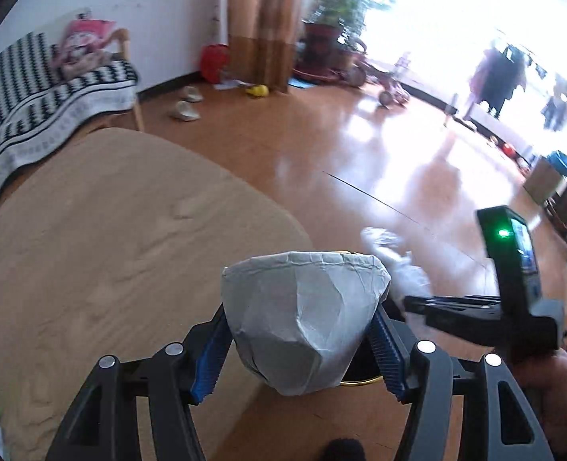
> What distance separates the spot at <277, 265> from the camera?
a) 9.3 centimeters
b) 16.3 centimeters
a) 9.3 centimeters
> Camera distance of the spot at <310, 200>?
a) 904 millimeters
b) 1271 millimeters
a) 904 millimeters
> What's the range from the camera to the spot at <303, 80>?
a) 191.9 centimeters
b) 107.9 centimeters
a) 191.9 centimeters
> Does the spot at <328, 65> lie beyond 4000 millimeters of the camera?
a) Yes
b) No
b) No
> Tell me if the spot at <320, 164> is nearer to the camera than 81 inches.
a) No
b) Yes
b) Yes
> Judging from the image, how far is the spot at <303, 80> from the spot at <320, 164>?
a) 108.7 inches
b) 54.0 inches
b) 54.0 inches
